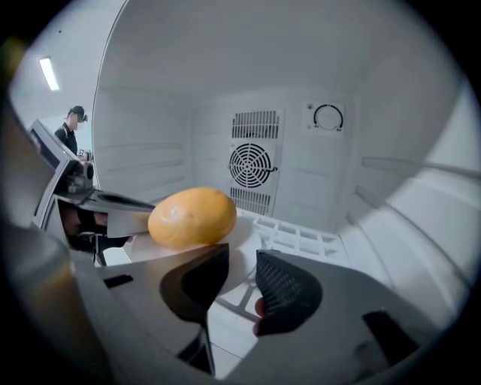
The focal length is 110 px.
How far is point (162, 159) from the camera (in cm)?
21.2
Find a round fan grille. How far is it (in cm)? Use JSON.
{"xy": [249, 163], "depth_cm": 19.2}
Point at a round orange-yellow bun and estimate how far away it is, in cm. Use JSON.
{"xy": [199, 216], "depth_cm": 9.4}
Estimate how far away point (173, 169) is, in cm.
24.3
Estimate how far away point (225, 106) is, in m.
0.192
